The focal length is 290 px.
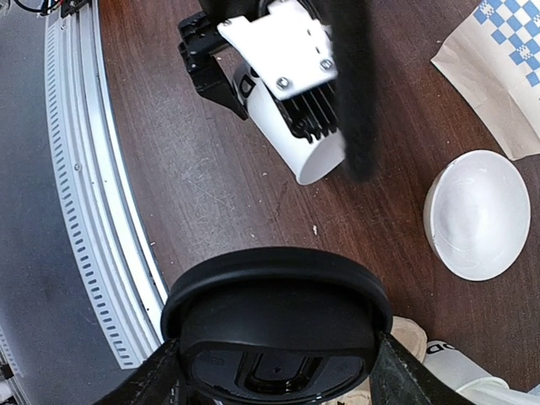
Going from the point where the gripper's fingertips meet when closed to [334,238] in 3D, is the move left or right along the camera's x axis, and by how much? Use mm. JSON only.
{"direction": "right", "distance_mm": 59}

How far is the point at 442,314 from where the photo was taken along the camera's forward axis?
0.874ft

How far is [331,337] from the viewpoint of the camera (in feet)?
0.236

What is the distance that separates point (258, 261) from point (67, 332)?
0.436 m

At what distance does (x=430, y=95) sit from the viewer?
0.273 metres

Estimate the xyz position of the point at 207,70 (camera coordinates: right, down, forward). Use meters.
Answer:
(-0.047, -0.090, 0.181)

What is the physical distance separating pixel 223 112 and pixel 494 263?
320mm

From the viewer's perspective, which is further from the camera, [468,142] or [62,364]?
[62,364]

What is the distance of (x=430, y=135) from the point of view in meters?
0.273

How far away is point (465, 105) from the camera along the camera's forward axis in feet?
0.876

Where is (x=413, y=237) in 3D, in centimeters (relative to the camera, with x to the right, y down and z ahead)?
(14.6, 3.9, 27.4)

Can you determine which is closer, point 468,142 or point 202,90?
point 202,90

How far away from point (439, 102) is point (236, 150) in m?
0.233

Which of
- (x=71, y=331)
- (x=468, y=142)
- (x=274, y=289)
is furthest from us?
(x=71, y=331)

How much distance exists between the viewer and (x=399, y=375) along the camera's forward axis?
0.064 meters

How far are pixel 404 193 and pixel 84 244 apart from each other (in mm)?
394

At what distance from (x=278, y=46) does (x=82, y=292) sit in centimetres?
38.5

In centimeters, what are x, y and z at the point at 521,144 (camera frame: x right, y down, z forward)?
(26.5, -6.0, 22.3)

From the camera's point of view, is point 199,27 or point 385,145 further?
point 385,145

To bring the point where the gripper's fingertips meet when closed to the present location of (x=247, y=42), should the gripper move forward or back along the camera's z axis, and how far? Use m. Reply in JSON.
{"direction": "forward", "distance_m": 0.047}

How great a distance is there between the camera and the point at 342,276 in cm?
8.0

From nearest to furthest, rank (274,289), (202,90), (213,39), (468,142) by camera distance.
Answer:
1. (274,289)
2. (213,39)
3. (202,90)
4. (468,142)

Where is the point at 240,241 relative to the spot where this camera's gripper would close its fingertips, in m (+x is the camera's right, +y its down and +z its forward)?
(-0.037, -0.011, 0.204)

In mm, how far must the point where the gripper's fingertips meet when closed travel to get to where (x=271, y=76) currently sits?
125

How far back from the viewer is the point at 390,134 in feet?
0.914

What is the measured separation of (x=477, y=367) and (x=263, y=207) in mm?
273

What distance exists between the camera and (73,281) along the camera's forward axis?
322 mm
